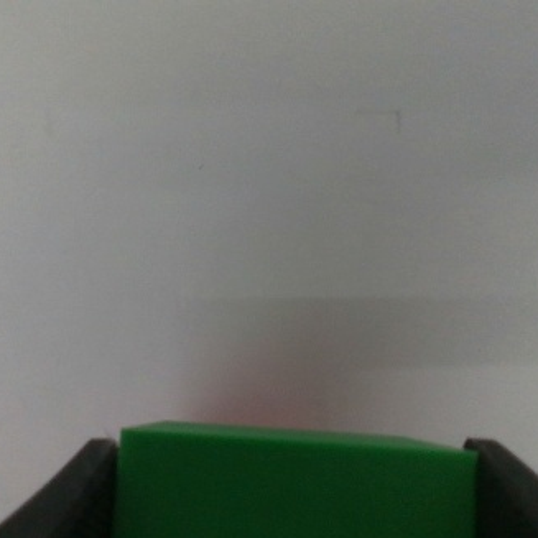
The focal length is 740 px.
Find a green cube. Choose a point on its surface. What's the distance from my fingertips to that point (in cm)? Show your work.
Where the fingertips would meet: pixel (285, 492), depth: about 11.9 cm
Green cube: pixel (260, 509), depth: about 10.7 cm
Forward = object depth - fingertip depth = 10.7 - 11.9 = -1.2 cm
Right of the fingertips: about -0.4 cm
Down from the fingertips: about -0.1 cm
Distance = sqrt(forward^2 + right^2 + down^2) = sqrt((-1.2)^2 + (-0.4)^2 + (-0.1)^2) = 1.3 cm
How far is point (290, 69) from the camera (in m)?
0.25
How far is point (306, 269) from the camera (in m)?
0.24
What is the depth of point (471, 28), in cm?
25.6
